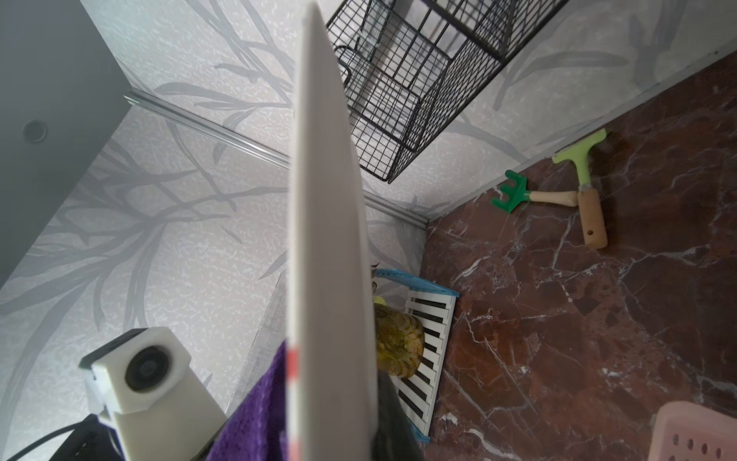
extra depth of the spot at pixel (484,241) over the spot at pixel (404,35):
20 centimeters
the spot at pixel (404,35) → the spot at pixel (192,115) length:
66 centimeters
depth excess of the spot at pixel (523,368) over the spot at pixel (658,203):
9 centimeters
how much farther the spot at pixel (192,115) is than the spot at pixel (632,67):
37 centimeters
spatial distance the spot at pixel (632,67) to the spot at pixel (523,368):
44 centimeters
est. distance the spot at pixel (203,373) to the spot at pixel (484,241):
73 centimeters
